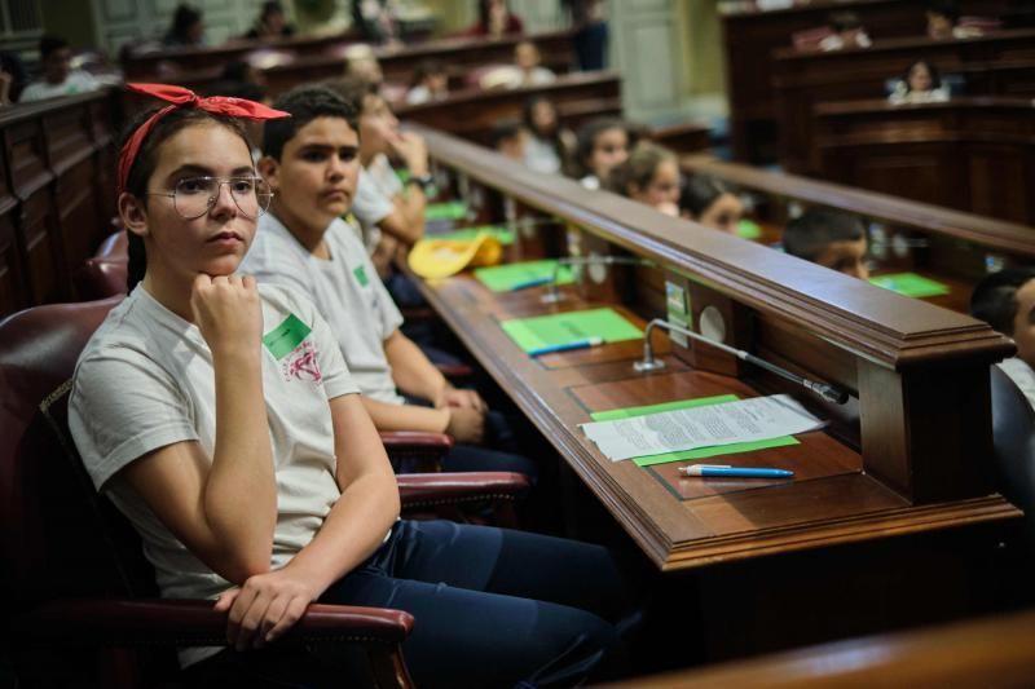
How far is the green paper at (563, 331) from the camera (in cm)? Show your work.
Opposite edges: (511, 339), (632, 322)
Physical size across the line of sight ≈ 30.8 cm
Apparent size = √((632 − 511)² + (339 − 322)²) = 122 px
Focal length ≈ 1190 px
Distance = focal length × physical size / apparent size = 1190 × 30.8 / 122 = 300.4 cm
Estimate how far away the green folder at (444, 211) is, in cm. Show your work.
Opposite edges: (425, 210), (467, 209)
Physical size across the line of sight ≈ 19.9 cm
Apparent size = √((467 − 425)² + (210 − 209)²) = 42 px
Distance = focal length × physical size / apparent size = 1190 × 19.9 / 42 = 563.8 cm
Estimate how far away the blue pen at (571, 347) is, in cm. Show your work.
Opposite edges: (527, 353), (604, 340)
Physical size across the line of sight ≈ 18.3 cm
Apparent size = √((604 − 527)² + (353 − 340)²) = 78 px
Distance = focal length × physical size / apparent size = 1190 × 18.3 / 78 = 279.2 cm
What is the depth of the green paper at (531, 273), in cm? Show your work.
Opposite edges: (478, 280), (576, 267)
Physical size across the line of sight ≈ 31.9 cm
Apparent size = √((576 − 478)² + (280 − 267)²) = 99 px
Distance = focal length × physical size / apparent size = 1190 × 31.9 / 99 = 383.4 cm
